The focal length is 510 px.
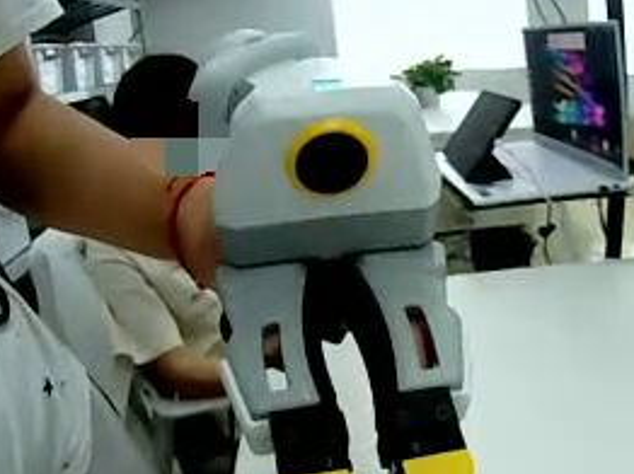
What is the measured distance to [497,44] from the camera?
3.94 metres

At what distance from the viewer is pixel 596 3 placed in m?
3.65

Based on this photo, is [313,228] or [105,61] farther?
[105,61]

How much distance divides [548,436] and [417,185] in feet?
1.00

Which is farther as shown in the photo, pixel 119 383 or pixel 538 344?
pixel 119 383

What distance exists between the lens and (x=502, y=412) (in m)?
0.41

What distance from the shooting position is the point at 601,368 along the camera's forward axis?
0.44 metres

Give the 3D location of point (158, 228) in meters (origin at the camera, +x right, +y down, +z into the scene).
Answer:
(-0.095, -0.009, 0.301)

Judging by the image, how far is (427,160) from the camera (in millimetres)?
167

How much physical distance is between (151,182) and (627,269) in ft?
2.04

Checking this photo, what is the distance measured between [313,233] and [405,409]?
0.07 m

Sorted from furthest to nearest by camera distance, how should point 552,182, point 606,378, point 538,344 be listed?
point 552,182
point 538,344
point 606,378

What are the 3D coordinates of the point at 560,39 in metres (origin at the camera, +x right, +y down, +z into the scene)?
(0.385, -0.360, 0.762)

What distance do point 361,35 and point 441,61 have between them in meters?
1.27

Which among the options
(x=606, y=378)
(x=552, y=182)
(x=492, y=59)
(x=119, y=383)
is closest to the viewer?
(x=606, y=378)

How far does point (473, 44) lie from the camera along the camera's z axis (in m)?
3.96

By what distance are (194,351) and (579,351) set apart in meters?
0.65

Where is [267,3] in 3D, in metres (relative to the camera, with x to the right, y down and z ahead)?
(-0.465, -1.991, 4.016)

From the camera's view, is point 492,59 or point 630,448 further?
point 492,59

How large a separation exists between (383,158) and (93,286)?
76.4 cm

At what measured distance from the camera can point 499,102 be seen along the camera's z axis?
2.563ft

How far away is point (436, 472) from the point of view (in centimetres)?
13.0

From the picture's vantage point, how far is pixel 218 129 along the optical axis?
0.586 ft
